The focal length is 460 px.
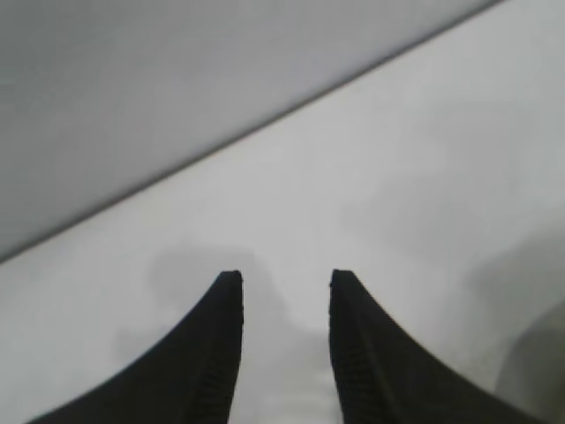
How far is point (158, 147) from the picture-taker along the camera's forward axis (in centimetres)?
33.7

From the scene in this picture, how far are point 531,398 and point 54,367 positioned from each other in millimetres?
350

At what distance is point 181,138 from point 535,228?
28.8 cm

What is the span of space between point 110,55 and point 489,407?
0.225 m

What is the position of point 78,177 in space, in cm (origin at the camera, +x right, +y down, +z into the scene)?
(-14.6, -1.5, 31.8)

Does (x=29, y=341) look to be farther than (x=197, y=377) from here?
Yes

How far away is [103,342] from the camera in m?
0.343

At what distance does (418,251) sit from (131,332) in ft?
0.753

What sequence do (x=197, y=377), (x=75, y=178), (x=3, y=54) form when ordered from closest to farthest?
(x=197, y=377), (x=3, y=54), (x=75, y=178)

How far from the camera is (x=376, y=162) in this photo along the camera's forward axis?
0.379m

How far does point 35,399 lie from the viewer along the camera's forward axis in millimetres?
332

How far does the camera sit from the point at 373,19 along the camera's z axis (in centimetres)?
34.2

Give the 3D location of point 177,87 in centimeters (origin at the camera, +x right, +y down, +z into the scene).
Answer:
(-6.8, -7.0, 28.3)

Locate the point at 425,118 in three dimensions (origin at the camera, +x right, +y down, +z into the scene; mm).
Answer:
(116, -69, 388)

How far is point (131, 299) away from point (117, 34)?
208 mm

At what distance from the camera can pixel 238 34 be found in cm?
27.2

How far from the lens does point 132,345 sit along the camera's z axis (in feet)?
1.123

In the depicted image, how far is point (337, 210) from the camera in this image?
1.211 feet

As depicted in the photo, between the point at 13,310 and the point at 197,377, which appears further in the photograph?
the point at 13,310

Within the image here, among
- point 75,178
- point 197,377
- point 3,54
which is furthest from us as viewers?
point 75,178

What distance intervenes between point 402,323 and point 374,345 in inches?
11.12

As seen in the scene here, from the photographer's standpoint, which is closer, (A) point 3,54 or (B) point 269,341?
(A) point 3,54

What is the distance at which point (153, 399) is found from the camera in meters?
0.066
